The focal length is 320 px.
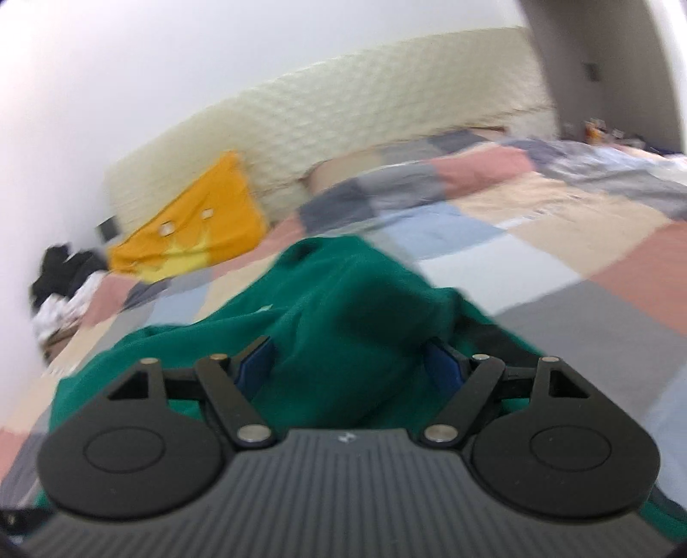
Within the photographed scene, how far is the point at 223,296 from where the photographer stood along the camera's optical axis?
2.008 feet

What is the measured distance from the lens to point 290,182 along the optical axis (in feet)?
3.335

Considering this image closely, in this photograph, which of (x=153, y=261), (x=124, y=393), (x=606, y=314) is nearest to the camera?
(x=124, y=393)

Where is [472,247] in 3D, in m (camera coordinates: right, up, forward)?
(0.186, 0.029, 0.454)

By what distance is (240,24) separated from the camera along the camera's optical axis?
0.878m

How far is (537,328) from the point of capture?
255mm

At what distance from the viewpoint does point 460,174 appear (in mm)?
662

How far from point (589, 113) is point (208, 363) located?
1.550 meters

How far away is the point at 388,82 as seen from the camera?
923 millimetres

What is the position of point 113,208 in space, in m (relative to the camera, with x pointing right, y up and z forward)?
(-0.977, 0.238, 1.032)

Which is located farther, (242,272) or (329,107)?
(329,107)

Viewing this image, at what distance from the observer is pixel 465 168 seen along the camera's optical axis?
666mm

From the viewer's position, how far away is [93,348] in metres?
0.568

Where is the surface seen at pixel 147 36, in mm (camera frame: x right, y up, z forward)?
(-832, 949, 842)

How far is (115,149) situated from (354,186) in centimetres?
108.3

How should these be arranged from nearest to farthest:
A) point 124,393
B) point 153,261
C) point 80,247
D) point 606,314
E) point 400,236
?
1. point 124,393
2. point 606,314
3. point 400,236
4. point 153,261
5. point 80,247

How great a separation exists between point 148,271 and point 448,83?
1.168 metres

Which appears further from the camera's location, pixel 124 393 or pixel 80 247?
pixel 80 247

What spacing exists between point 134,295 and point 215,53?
35.43 inches

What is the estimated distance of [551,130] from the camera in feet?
3.155

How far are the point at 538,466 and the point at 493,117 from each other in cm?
116.0

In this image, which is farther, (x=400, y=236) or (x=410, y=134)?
(x=410, y=134)

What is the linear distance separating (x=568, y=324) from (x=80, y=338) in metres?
1.080
